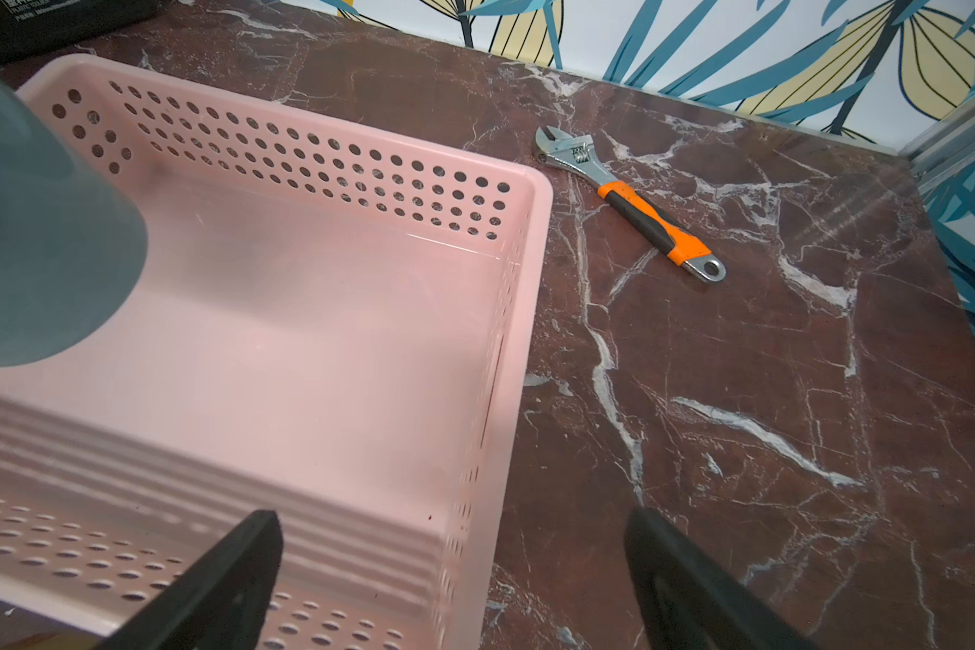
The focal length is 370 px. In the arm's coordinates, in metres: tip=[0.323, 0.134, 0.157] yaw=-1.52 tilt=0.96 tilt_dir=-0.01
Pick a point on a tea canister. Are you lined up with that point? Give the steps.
Tea canister: at (24, 194)
Going straight down, the gripper lands at: (433, 530)
Offset right in the picture: about -0.130 m
Offset up in the picture: about 0.080 m
Picture right, in the arm's axes = (cos(yaw), sin(yaw)) = (cos(-1.52), sin(-1.52)) = (0.051, -0.999)
Picture up, in the arm's axes = (-sin(yaw), cos(yaw)) = (0.999, 0.051)
Move = offset right * picture right + offset up * picture up = -0.130 * (0.051, -0.999) + 0.080 * (0.999, 0.051) = (0.073, 0.134) m
New position = tip + move = (0.323, 0.134) + (0.073, 0.134) = (0.396, 0.268) m
Length of the move = sqrt(0.073^2 + 0.134^2) = 0.153 m
Lined up (within 0.02 m)? 0.153 >= 0.02, so no
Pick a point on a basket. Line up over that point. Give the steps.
Basket: at (306, 149)
Going straight down, the gripper lands at: (433, 530)
Offset right in the picture: about -0.099 m
Offset up in the picture: about 0.219 m
Picture right, in the arm's axes = (cos(yaw), sin(yaw)) = (cos(-1.52), sin(-1.52)) = (0.051, -0.999)
Picture up, in the arm's axes = (-sin(yaw), cos(yaw)) = (0.999, 0.051)
Move = offset right * picture right + offset up * picture up = -0.099 * (0.051, -0.999) + 0.219 * (0.999, 0.051) = (0.214, 0.110) m
New position = tip + move = (0.323, 0.134) + (0.214, 0.110) = (0.537, 0.244) m
Length of the move = sqrt(0.214^2 + 0.110^2) = 0.241 m
Lined up before moving (within 0.02 m)? 0.241 >= 0.02, so no
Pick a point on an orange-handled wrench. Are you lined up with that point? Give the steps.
Orange-handled wrench: at (634, 207)
Going straight down, the gripper lands at: (433, 530)
Offset right in the picture: about 0.167 m
Offset up in the picture: about 0.233 m
Picture right, in the arm's axes = (cos(yaw), sin(yaw)) = (cos(-1.52), sin(-1.52)) = (0.051, -0.999)
Picture up, in the arm's axes = (-sin(yaw), cos(yaw)) = (0.999, 0.051)
Move = offset right * picture right + offset up * picture up = 0.167 * (0.051, -0.999) + 0.233 * (0.999, 0.051) = (0.241, -0.155) m
New position = tip + move = (0.323, 0.134) + (0.241, -0.155) = (0.564, -0.021) m
Length of the move = sqrt(0.241^2 + (-0.155)^2) = 0.287 m
Lined up (within 0.02 m)? 0.287 >= 0.02, so no
